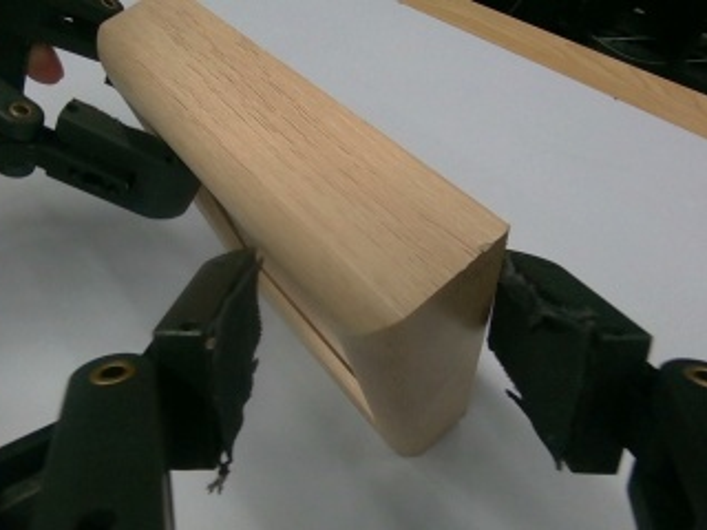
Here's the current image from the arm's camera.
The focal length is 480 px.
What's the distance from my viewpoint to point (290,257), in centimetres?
Approximately 8 centimetres
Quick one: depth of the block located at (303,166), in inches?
Approximately 3 inches
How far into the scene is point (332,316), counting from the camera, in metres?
Approximately 0.08 metres
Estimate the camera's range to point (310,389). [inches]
Approximately 7 inches
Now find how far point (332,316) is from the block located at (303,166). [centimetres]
Approximately 3 centimetres
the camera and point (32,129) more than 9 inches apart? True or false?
False
